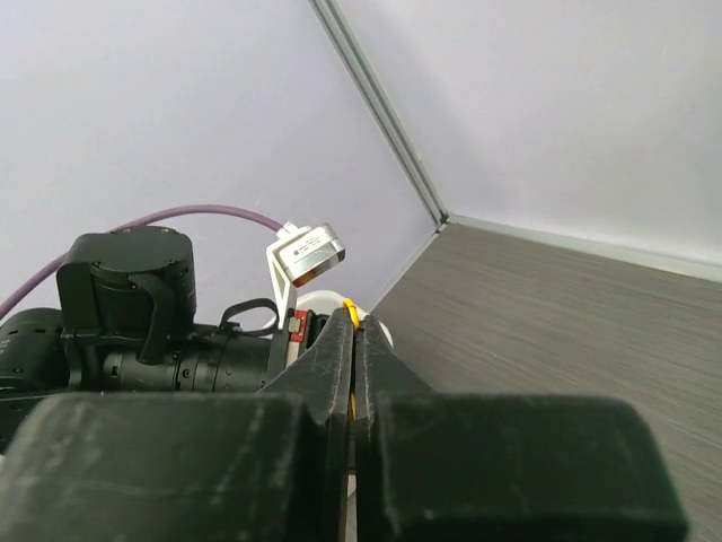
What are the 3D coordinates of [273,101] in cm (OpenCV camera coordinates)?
(-14.8, -28.0, 72.7)

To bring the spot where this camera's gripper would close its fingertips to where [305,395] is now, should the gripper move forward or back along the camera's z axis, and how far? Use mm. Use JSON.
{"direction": "back", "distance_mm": 68}

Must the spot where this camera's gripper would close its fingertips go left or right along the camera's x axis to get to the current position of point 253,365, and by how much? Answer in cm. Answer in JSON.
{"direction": "left", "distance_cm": 6.5}

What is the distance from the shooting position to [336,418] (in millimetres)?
67

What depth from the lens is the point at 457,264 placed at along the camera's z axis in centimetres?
84.0

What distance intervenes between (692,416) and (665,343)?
3.80 inches

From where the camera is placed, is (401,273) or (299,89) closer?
(299,89)

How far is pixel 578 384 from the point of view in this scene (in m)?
0.569

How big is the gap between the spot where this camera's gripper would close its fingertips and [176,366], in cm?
17.1

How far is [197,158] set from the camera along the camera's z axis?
2.240 feet

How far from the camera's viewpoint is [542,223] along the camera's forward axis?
2.584 ft

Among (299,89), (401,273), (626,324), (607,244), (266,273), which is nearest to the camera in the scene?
(626,324)

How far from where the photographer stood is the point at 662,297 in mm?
591

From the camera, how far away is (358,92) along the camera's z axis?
0.812 meters

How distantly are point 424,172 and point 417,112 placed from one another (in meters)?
0.152

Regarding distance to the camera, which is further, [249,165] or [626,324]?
[249,165]

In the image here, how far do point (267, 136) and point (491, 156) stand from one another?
379 mm

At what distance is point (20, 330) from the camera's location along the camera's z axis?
0.274 m

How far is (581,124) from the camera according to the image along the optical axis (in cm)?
58.0

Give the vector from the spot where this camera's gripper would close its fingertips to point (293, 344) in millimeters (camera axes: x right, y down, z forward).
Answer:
(-40, 28, 125)

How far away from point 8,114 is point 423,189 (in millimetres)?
695

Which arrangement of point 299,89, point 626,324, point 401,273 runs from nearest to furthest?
point 626,324 < point 299,89 < point 401,273

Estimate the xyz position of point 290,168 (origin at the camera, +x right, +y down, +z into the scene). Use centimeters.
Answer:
(-12.7, -17.8, 77.5)

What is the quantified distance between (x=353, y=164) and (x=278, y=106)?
18.1cm

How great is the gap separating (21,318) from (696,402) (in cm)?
63.9

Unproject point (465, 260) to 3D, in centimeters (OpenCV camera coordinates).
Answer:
(19.4, -1.9, 83.6)

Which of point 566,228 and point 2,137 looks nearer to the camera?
point 2,137
